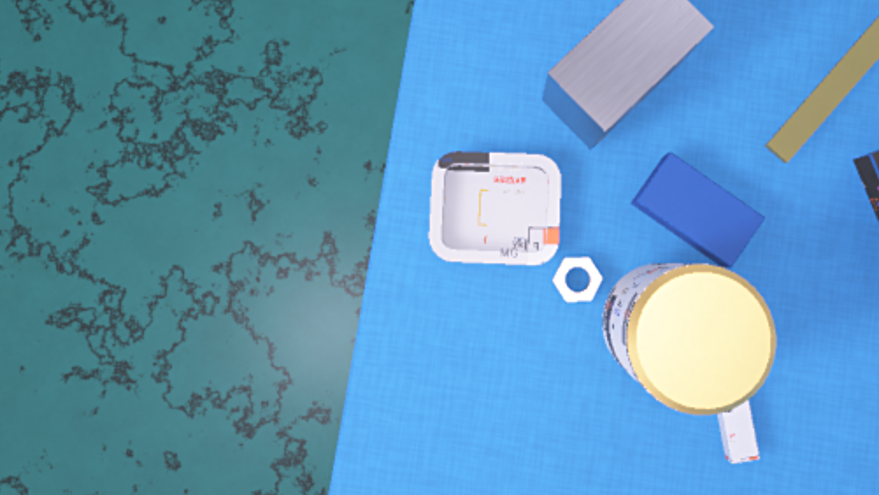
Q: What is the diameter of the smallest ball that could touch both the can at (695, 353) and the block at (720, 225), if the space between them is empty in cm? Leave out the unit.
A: 1.4
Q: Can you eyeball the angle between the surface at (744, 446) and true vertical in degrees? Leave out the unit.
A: 90
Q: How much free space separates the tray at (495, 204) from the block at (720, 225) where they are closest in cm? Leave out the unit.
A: 4.6
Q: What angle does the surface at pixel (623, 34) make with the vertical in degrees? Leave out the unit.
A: 90
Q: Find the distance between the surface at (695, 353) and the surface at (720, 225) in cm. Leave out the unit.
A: 11.5
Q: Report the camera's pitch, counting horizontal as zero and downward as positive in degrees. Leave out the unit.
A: 85
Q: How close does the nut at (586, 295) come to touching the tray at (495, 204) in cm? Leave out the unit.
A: 0.8
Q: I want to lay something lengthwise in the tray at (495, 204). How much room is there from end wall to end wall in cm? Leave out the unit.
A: 6.5
